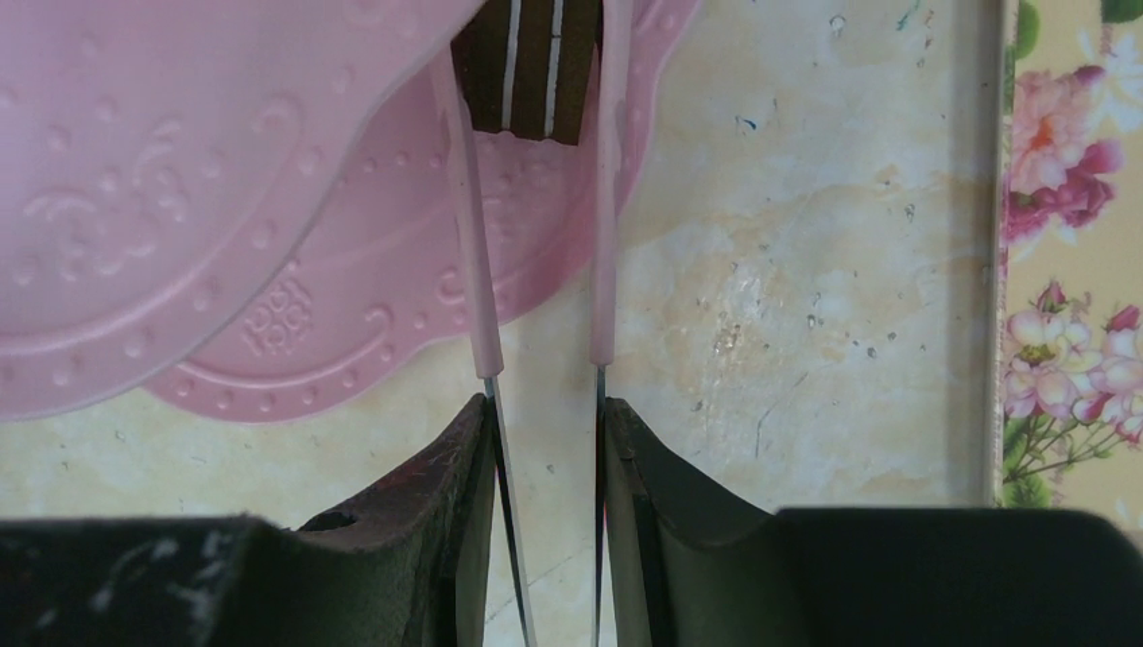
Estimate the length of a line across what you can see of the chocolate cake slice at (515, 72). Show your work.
True size: about 3.3 cm
Edges: (458, 72), (589, 72)
Apparent size = 589 - 458 = 131 px
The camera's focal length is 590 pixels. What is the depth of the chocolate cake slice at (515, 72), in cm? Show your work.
Distance from the camera = focal length * true size / apparent size = 590 * 3.3 / 131 = 14.9 cm
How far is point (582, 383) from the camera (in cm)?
18.1
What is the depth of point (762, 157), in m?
0.167
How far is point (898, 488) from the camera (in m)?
0.183
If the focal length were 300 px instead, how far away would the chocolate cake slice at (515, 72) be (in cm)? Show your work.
Distance from the camera = focal length * true size / apparent size = 300 * 3.3 / 131 = 7.6 cm
